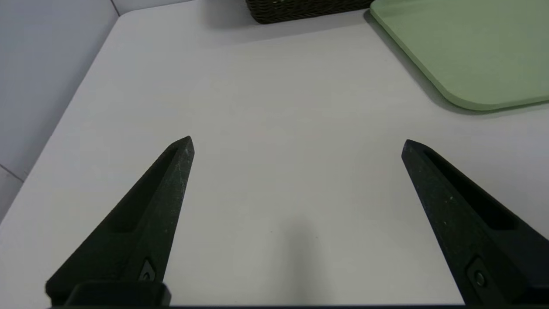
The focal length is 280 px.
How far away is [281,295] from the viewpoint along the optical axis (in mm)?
181

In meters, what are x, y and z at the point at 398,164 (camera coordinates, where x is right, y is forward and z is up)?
(0.106, 0.239, -0.009)

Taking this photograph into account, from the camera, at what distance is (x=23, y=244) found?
0.743 feet

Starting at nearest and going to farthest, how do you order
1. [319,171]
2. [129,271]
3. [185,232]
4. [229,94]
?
[129,271] < [185,232] < [319,171] < [229,94]

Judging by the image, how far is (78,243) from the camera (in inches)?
8.75

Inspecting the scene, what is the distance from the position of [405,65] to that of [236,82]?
203 millimetres

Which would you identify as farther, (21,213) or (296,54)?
(296,54)

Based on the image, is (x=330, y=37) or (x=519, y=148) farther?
(x=330, y=37)

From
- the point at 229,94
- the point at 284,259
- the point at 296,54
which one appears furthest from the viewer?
the point at 296,54

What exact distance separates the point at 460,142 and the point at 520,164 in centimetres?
4.5

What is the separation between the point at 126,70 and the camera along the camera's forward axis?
398 millimetres

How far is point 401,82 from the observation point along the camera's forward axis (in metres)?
0.312

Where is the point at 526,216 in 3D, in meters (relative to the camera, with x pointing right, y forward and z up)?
(0.178, 0.196, -0.044)

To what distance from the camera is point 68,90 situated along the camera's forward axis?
37.8 centimetres

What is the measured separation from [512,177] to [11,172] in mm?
450

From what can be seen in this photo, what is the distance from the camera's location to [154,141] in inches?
11.51

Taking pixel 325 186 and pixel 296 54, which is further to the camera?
pixel 296 54

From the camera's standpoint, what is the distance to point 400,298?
0.563 ft

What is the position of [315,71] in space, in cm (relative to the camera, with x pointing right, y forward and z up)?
(5.0, 34.4, 10.1)

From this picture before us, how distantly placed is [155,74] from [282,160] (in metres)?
0.238

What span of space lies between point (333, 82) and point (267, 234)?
197 mm

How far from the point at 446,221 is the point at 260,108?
0.241 m

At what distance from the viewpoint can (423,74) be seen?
0.316 m
